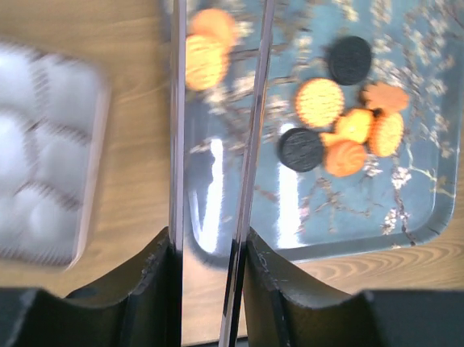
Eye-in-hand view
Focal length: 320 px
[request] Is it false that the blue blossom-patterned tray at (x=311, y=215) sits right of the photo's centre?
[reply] no
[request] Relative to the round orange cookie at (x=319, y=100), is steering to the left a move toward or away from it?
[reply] away from
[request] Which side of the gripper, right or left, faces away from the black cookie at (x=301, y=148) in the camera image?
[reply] left
